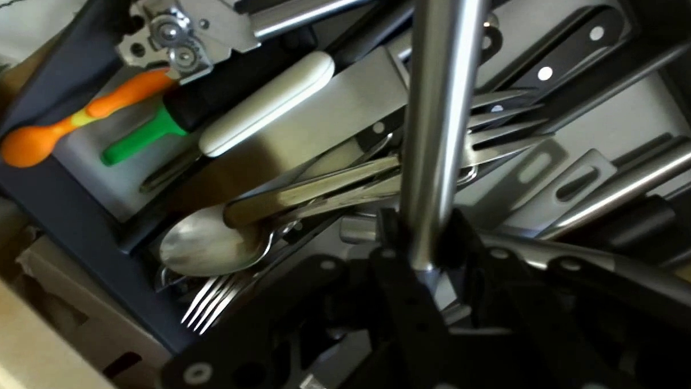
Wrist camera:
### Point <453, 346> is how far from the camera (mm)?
I'd estimate 81 mm.

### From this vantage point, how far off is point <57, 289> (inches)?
12.8 in.

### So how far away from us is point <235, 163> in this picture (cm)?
Approximately 29.1 cm.

